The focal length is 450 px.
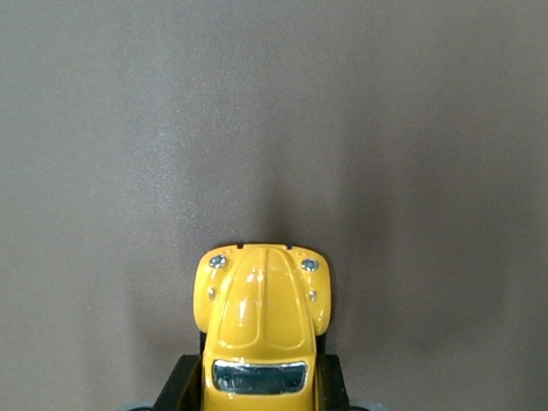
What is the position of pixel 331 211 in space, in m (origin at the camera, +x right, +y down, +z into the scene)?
(0.021, 0.002, 0.161)

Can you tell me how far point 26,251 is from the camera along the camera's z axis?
16.5cm

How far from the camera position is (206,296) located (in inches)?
5.83

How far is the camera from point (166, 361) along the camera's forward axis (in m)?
0.17

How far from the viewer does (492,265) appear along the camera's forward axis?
162 millimetres

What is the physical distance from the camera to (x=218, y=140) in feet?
0.52

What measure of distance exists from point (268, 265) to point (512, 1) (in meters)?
0.12

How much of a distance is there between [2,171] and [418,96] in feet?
0.49

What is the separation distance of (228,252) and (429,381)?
0.09m

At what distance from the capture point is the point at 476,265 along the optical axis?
0.16 m

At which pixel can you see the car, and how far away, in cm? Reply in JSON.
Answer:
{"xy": [260, 356], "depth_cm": 13.7}

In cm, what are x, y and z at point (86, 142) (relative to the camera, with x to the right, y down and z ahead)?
(-6.6, -2.2, 16.1)

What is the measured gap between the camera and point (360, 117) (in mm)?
157

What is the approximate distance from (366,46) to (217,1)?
5.3 centimetres

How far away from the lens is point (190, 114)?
158 millimetres
